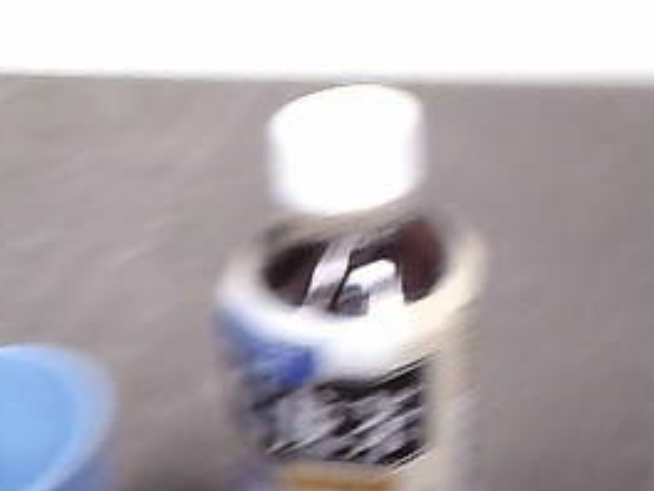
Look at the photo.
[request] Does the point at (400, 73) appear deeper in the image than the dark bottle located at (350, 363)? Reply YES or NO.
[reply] YES
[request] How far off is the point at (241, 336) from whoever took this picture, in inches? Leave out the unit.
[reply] 10.1
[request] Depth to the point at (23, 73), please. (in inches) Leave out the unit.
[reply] 32.8
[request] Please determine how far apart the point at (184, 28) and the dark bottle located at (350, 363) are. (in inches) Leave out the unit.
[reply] 22.9
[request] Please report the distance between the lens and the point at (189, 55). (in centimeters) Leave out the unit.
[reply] 79.9
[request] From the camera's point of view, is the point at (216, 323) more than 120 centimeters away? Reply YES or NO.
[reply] NO
